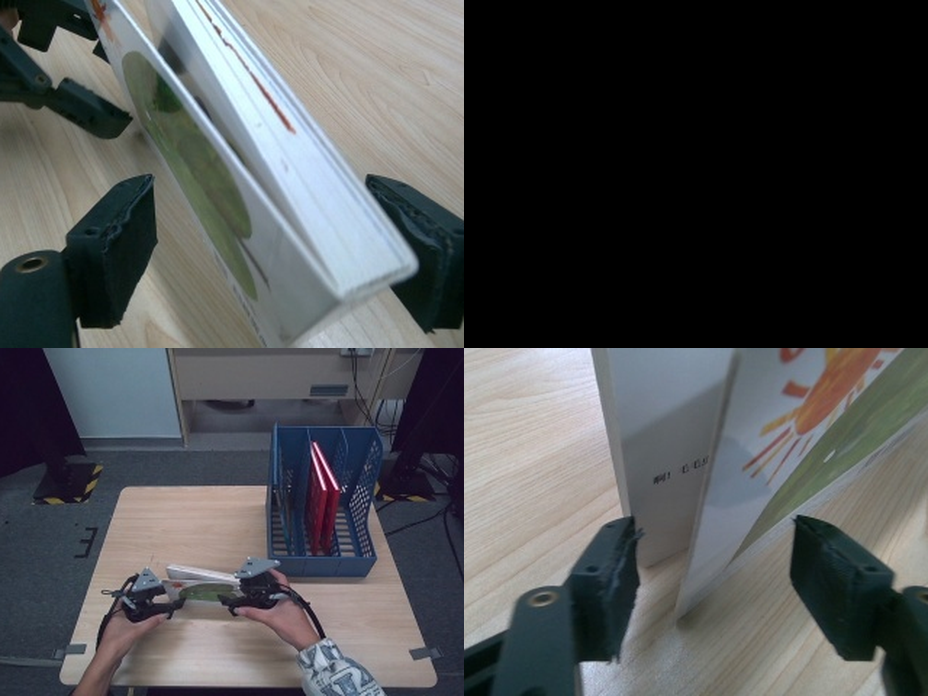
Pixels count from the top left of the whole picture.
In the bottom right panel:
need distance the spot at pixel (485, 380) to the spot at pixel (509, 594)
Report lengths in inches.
6.1 in.
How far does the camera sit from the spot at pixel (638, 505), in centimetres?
9.6 cm.
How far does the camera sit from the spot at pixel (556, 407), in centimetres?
19.4 cm.
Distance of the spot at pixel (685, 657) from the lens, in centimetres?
12.7 cm.
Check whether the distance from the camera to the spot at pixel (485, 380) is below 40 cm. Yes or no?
Yes.
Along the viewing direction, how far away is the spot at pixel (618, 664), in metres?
0.123 m.
